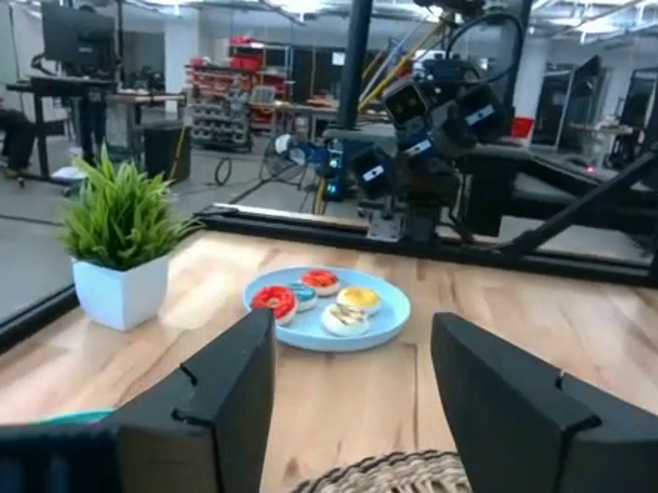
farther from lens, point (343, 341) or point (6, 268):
point (6, 268)
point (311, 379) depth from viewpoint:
1.5 ft
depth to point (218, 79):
16.0 ft
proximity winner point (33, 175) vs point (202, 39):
point (33, 175)
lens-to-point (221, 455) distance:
0.2 ft
